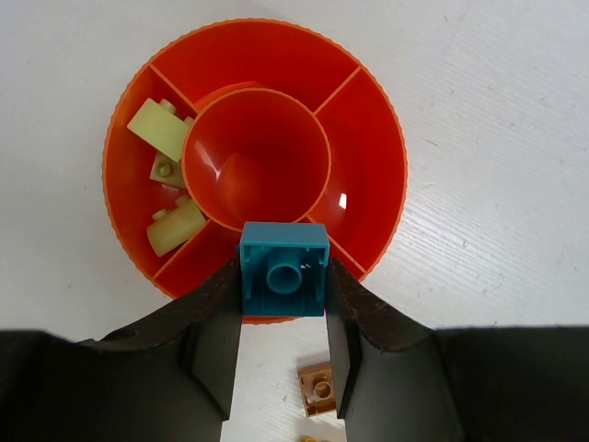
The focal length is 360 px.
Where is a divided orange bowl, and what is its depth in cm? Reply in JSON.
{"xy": [369, 130], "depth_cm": 19.4}
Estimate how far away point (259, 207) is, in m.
0.238
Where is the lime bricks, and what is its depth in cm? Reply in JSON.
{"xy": [161, 130], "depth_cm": 18.1}
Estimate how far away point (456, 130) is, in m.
0.279
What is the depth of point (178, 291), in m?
0.178
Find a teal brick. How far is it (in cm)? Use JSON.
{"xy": [283, 272], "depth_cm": 14.2}
